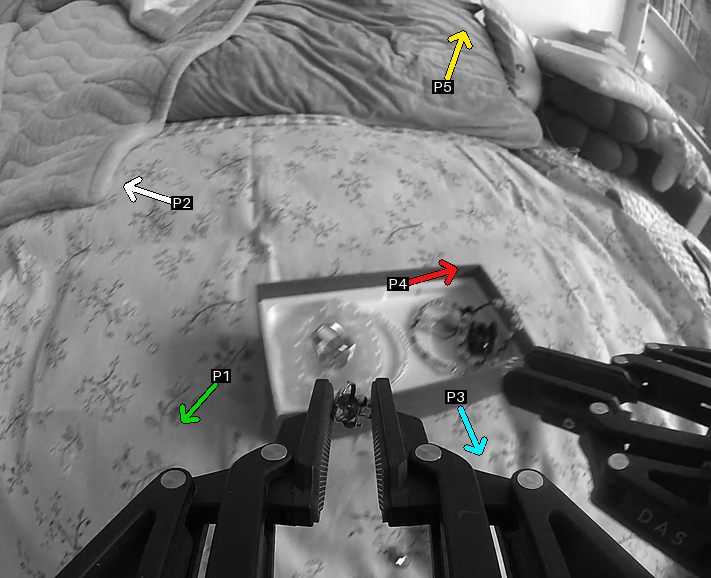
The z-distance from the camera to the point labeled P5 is 0.56 meters.
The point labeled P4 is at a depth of 0.25 meters.
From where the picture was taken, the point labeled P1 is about 0.18 meters away.
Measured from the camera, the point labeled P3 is 0.20 meters away.
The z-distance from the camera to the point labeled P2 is 0.31 meters.
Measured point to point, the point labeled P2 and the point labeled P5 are 0.78 meters apart.
